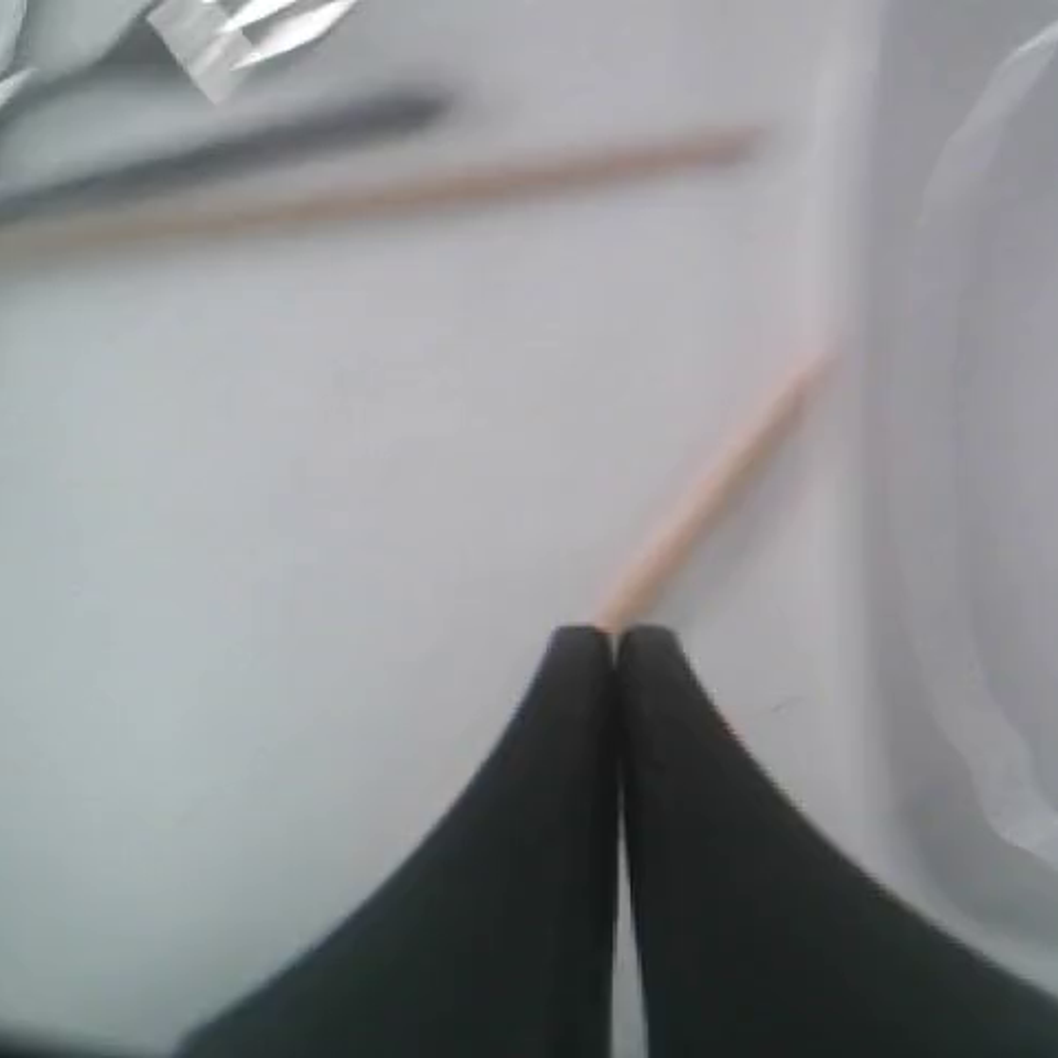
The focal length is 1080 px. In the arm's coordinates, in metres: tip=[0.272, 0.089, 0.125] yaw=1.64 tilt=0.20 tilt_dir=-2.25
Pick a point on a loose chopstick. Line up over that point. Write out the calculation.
Loose chopstick: pixel (717, 492)
Where the gripper would land: (667, 504)
Error right in the picture ≈ 0.011 m
Error up in the picture ≈ 0.003 m
Picture right, in the arm's axes = (cos(yaw), sin(yaw)) = (cos(1.64), sin(1.64)) = (-0.069, 0.998)
Picture up, in the arm's axes = (-sin(yaw), cos(yaw)) = (-0.998, -0.069)
Move = error right × picture right + error up × picture up = 0.011 × (-0.069, 0.998) + 0.003 × (-0.998, -0.069) = (-0.004, 0.011) m
Goal = tip + move = (0.272, 0.089) + (-0.004, 0.011) = (0.268, 0.100) m
Distance to move = √((-0.004)² + 0.011²) = 0.012 m
Already lined up (within 0.02 m)? 0.012 < 0.02, so yes
